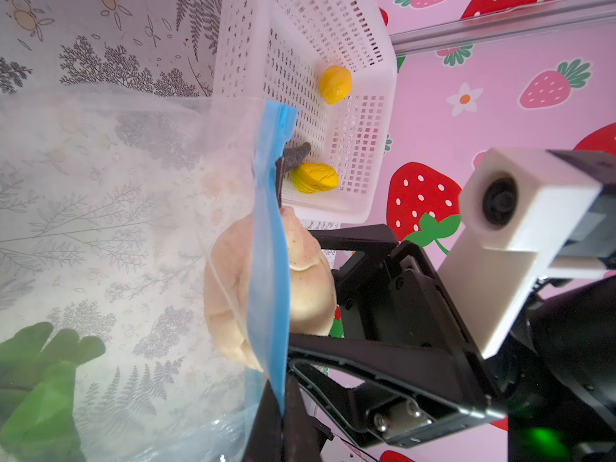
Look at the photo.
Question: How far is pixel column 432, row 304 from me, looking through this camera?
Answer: 139 millimeters

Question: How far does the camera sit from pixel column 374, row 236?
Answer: 171 millimeters

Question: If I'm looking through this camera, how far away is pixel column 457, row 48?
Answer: 608 millimeters

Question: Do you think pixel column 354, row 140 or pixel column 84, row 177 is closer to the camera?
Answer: pixel column 84, row 177

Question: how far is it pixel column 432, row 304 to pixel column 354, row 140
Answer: 413 millimeters

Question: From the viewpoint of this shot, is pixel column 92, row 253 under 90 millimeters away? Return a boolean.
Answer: false

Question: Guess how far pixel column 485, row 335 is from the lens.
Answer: 127 millimeters

